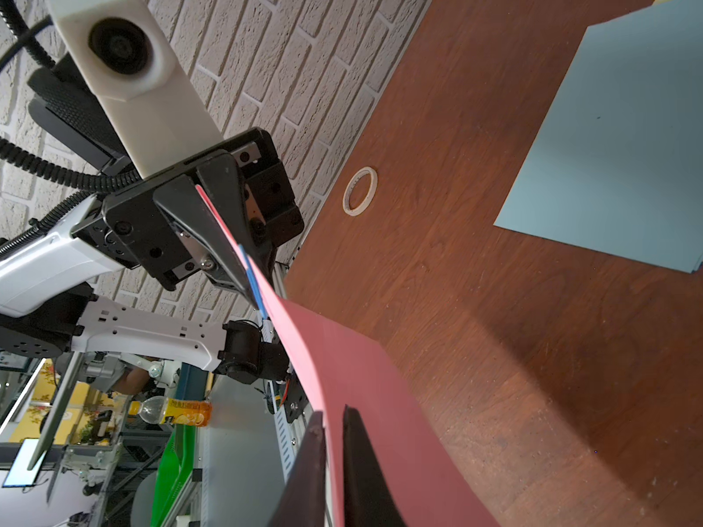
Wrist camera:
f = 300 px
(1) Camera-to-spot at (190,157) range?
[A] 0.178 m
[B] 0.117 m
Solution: A
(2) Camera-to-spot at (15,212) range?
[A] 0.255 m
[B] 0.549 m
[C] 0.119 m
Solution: B
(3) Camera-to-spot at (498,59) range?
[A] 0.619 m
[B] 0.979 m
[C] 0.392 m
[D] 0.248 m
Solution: C
